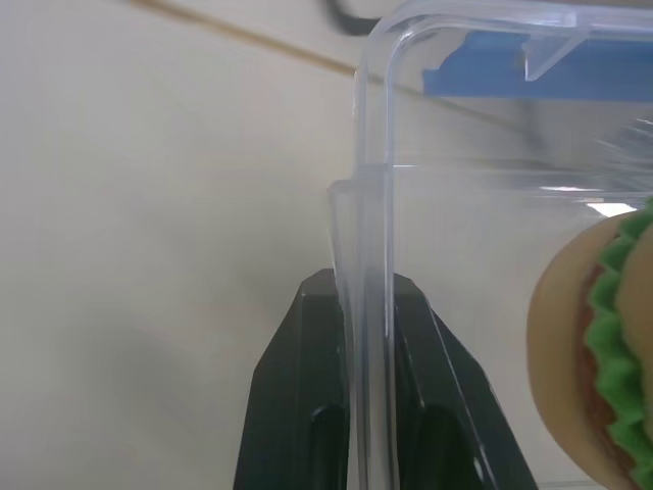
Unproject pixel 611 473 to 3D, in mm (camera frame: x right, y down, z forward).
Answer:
(61, 49, 85)

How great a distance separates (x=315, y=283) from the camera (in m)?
0.083

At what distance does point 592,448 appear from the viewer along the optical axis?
8.4 centimetres

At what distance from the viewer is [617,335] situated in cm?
7.3

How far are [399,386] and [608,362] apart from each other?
1.62 inches

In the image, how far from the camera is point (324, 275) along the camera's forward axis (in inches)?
3.38

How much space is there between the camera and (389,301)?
7.5cm

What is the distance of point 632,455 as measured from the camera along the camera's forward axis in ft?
0.251

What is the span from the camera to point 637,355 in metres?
0.071

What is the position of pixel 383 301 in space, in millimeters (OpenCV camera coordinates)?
(10, 10, 75)

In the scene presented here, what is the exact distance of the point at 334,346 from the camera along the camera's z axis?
6.7 cm

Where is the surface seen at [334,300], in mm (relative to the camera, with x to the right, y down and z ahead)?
(1, 10, 77)

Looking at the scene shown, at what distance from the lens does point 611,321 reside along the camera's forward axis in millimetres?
75
